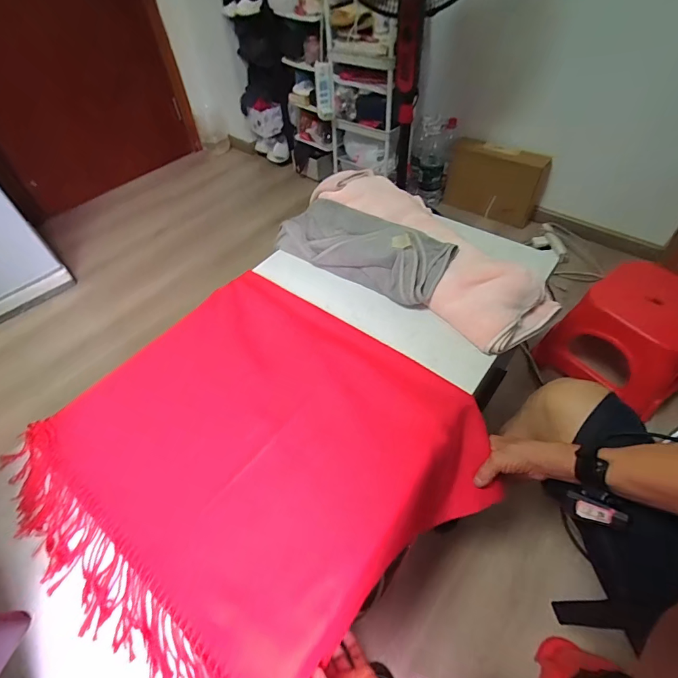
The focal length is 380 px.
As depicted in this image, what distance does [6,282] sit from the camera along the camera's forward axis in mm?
1251

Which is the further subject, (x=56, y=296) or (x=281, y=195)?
(x=281, y=195)

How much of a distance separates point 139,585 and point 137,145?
2.00 m

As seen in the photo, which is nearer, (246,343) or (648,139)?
(246,343)

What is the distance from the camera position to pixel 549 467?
0.51 m

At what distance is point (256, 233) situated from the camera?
5.516 feet

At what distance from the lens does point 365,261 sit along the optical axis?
0.70 m

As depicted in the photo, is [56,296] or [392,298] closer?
[392,298]

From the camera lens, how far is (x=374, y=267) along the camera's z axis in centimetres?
69.2

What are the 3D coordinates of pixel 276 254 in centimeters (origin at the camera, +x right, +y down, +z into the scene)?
(-13.3, -18.0, 81.5)

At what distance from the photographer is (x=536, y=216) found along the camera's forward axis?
4.737ft

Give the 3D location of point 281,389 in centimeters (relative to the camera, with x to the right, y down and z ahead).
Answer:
(-8.7, 7.7, 58.4)

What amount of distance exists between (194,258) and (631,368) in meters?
1.56

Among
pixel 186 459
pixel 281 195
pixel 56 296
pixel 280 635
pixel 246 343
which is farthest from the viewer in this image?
pixel 281 195

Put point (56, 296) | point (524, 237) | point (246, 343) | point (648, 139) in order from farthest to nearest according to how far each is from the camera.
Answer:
point (524, 237) > point (56, 296) > point (648, 139) > point (246, 343)

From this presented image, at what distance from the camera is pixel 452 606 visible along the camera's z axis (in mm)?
786

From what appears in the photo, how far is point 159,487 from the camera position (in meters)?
0.50

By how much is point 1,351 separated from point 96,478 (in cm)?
112.3

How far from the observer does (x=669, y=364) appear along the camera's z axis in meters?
0.89

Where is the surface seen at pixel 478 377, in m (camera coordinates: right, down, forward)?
(0.221, 0.061, 0.607)

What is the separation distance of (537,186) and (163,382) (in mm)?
1356

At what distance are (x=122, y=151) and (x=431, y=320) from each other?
73.73 inches

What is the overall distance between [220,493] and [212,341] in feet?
0.81
